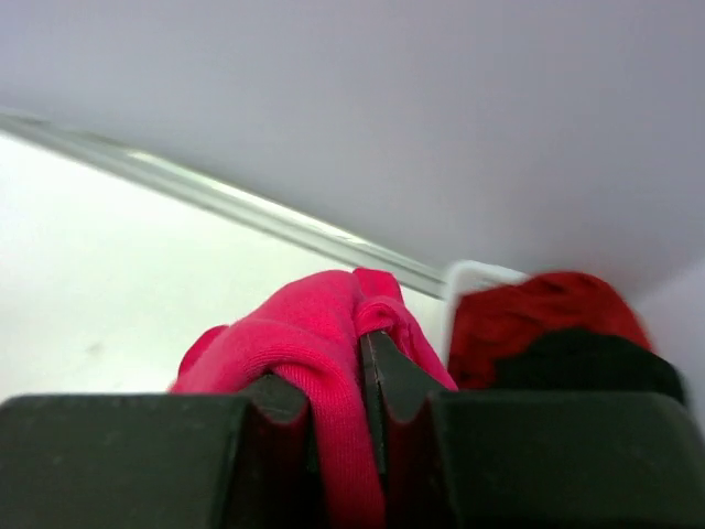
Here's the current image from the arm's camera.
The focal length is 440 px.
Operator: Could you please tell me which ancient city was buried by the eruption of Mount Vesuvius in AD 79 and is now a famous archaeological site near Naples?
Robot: Pompeii
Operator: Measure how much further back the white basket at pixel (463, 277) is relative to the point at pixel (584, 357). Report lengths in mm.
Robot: 119
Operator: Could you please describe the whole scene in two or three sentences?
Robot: Two dark gripper fingers at the bottom of the view have a bright pink piece of fabric between them. Behind it are a pale, bright surface and a plain light grey wall with a strip running along its base. On the right, a white container holds red and black fabric.
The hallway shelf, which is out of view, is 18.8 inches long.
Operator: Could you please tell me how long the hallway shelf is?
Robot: 18.8 inches
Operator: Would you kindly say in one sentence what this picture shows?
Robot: It shows a gripper holding up a pink cloth item near a white container of red and black fabric.
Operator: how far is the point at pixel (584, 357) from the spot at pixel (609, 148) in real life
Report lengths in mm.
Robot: 230
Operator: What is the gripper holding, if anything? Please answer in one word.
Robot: Fabric
